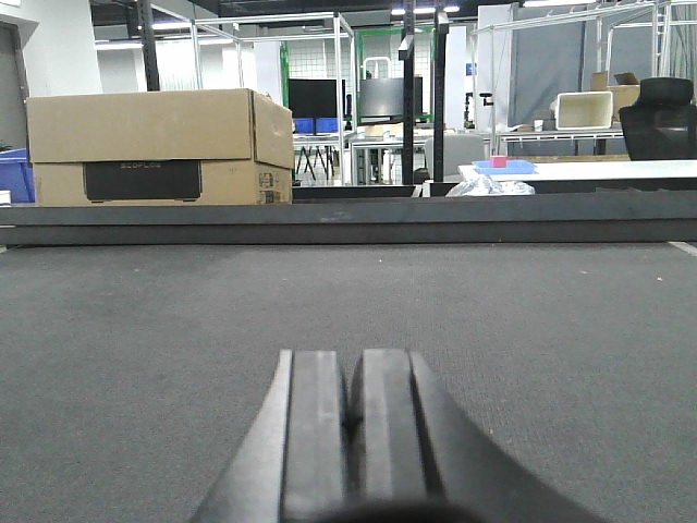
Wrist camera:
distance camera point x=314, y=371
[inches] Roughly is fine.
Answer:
4 inches
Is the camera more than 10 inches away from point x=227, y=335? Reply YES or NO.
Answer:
YES
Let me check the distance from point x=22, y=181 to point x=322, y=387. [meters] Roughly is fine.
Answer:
1.84 meters
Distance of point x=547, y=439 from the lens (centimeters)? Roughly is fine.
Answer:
39 centimeters
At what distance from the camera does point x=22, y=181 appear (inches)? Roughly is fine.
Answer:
65 inches
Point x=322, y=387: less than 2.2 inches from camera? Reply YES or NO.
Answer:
NO
